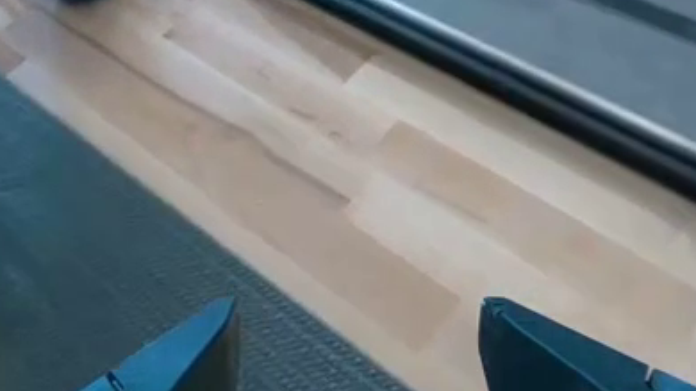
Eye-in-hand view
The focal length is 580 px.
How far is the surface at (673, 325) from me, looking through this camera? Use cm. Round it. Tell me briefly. Estimated at 33cm.
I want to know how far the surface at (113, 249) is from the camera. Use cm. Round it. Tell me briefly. Roughly 39cm.
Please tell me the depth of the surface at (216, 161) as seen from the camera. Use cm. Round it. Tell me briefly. It's 42cm away.
